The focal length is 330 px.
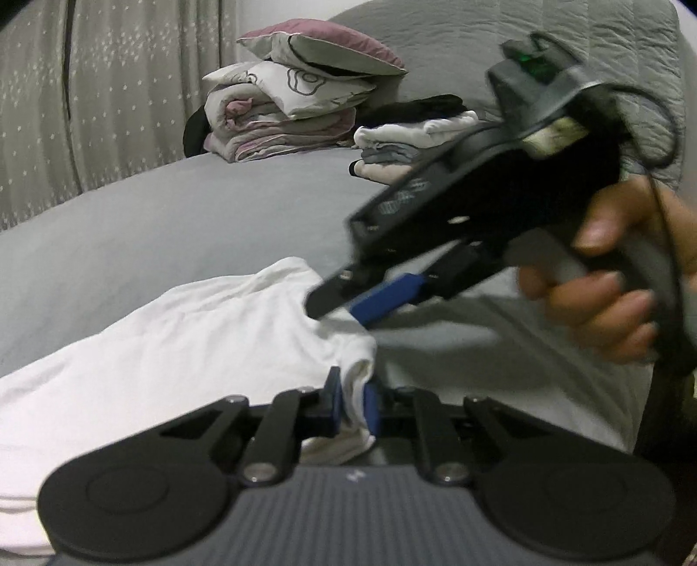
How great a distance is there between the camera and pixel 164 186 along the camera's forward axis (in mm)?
693

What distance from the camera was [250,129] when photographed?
921mm

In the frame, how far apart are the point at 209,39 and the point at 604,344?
9.237 feet

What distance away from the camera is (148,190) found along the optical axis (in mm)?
684

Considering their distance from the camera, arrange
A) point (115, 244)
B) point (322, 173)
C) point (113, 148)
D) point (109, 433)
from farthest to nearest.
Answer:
point (113, 148) > point (322, 173) > point (115, 244) > point (109, 433)

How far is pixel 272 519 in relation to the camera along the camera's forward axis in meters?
0.045

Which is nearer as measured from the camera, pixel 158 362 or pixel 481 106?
pixel 158 362

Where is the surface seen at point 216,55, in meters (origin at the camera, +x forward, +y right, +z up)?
(1.777, -1.074, 1.868)

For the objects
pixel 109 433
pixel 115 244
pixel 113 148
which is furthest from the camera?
pixel 113 148

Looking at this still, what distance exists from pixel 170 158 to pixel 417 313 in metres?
2.491

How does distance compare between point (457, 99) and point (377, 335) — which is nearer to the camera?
point (377, 335)

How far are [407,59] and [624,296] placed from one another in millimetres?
1130

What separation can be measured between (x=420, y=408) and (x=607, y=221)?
0.109m

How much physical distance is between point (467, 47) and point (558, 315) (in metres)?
0.982

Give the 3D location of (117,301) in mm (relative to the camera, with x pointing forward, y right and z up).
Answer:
(240, -221, -2)

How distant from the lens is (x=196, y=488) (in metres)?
0.049

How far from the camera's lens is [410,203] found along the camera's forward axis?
0.108 meters

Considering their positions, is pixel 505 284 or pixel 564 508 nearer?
pixel 564 508

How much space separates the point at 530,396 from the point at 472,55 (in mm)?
973

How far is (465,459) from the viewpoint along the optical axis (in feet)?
0.204

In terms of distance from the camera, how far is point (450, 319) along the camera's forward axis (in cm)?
21.1

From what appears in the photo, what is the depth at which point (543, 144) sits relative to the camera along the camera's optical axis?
0.093 metres

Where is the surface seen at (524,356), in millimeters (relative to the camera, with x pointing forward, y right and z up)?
(177, 103, -35)
